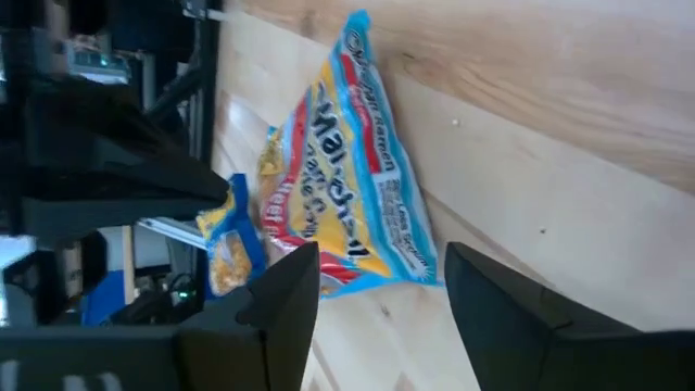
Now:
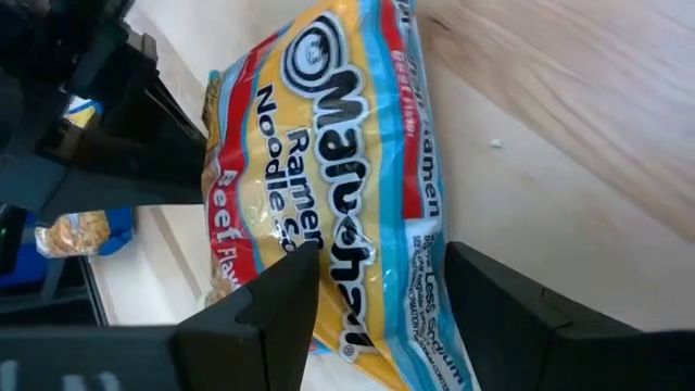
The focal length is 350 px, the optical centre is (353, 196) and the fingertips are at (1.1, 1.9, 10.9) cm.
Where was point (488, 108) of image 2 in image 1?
[445, 99]
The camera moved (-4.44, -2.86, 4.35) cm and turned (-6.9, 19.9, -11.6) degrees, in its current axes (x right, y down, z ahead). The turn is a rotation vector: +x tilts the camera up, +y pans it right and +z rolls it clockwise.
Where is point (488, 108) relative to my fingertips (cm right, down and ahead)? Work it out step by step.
Same point in image 1: (445, 99)
Lens distortion: small
With the camera's turn undone = (445, 99) rotated by (6.9, -19.9, 11.6) degrees = (345, 65)
Parallax in x = 345 − 488 = -143 px
Pixels from centre = 345 − 353 = -8 px
Depth = (focal length × move right − pixels from centre × move ahead) ÷ parallax = (350 × (-4.44) − (-8) × 4.35) ÷ (-143) = (-1554 − (-34.8)) ÷ (-143) = -1519.2 ÷ (-143) = 10.6 cm
Right of the camera = (x − centre x) × depth ÷ focal length = (488 − 353) × 10.6 ÷ 350 = 4.1 cm
Down from the camera = (y − centre y) × depth ÷ focal length = (108 − 196) × 10.6 ÷ 350 = -2.7 cm
From the fingertips = (right, down, depth) − fingertips = (4.1, -2.7, 10.6) − (1.1, 1.9, 10.9) = (3.0, -4.6, -0.3) cm
If I closed now, would that point be between the fingertips? no
